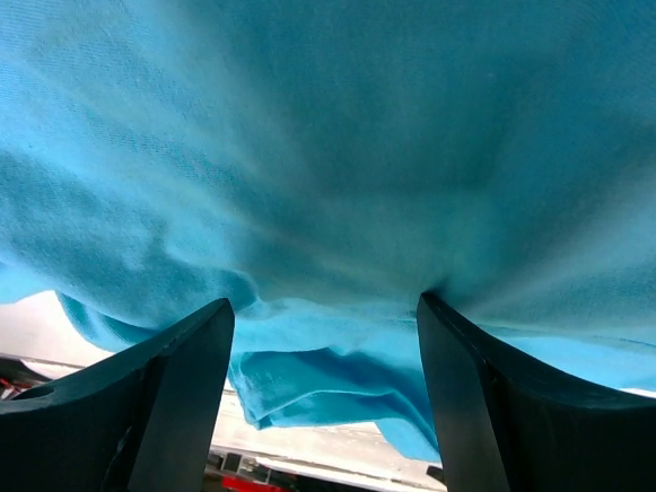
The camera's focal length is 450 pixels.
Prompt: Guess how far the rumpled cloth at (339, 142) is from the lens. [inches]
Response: ~3.7 in

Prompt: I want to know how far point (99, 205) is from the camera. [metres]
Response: ~0.128 m

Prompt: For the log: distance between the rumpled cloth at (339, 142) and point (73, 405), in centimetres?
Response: ~6.7 cm

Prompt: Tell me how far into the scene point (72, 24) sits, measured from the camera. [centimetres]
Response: ~8.1 cm

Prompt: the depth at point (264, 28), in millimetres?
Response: ~76 mm

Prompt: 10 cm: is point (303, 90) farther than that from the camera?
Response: Nope

